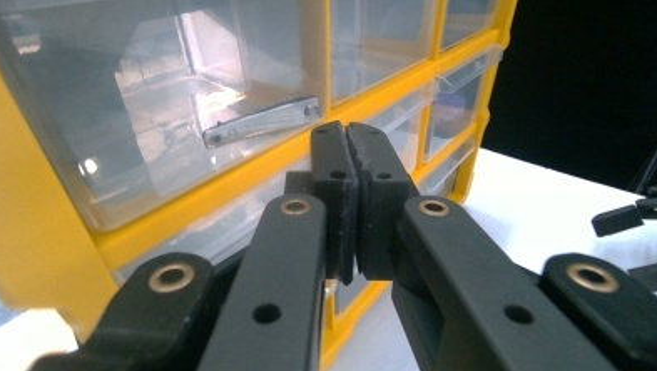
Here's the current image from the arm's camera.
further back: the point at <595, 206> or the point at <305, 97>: the point at <595, 206>
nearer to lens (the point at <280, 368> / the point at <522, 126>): the point at <280, 368>
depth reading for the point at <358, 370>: 295 mm
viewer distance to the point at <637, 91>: 938 mm
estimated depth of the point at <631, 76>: 935 mm
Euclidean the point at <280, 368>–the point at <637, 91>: 1223 mm
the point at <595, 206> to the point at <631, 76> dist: 708 mm
